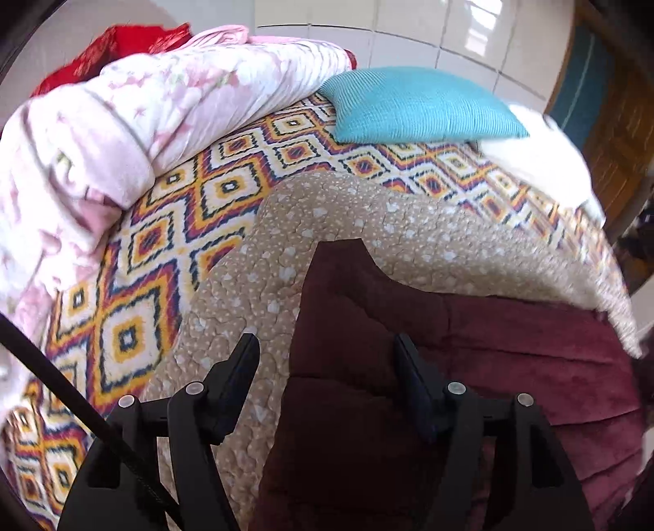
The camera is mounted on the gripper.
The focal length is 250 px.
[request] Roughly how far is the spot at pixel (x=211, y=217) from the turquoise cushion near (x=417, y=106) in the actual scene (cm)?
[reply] Approx. 40 cm
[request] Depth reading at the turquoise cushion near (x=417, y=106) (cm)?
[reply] Approx. 36 cm
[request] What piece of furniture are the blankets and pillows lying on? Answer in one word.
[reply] Bed
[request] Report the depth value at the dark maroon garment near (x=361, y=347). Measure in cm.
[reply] Approx. 11 cm
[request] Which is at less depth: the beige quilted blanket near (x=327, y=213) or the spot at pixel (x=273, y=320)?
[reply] The spot at pixel (x=273, y=320)
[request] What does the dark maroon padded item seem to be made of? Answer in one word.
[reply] Fabric
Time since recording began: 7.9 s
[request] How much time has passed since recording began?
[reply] 7.9 seconds have passed since recording began.
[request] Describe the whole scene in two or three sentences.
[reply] A bed with a colorful diamond-patterned cover holds a beige quilted blanket, a dark maroon padded item, and a bunched pink and white blanket. A turquoise pillow and a white one lie near the tiled wall. Black gripper fingers reach in from the bottom of the view.
